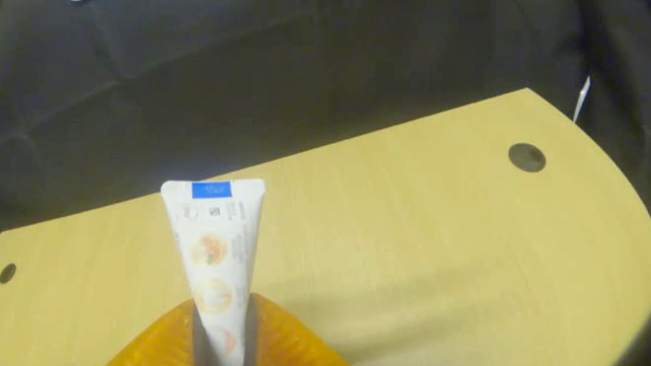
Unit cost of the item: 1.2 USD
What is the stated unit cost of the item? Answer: The stated unit cost of the item is 1.2 USD.
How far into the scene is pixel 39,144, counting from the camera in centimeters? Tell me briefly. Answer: The depth of pixel 39,144 is 41.3 centimeters.
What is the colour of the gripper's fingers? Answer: Orange.
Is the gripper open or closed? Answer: The gripper is closed around an object.
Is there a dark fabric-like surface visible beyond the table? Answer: Yes, there is.
